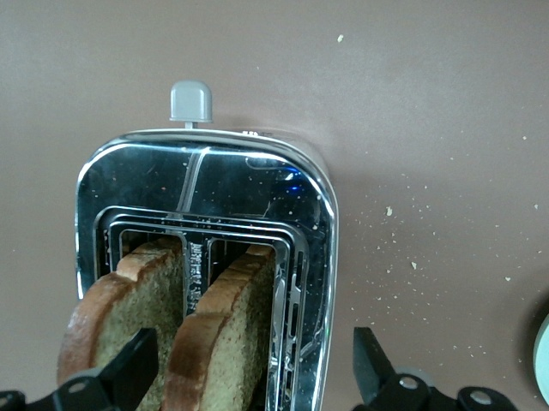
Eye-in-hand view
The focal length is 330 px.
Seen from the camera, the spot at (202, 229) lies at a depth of 0.18 metres.
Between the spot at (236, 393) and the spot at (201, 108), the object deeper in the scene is the spot at (201, 108).
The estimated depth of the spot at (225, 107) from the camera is 0.34 metres.
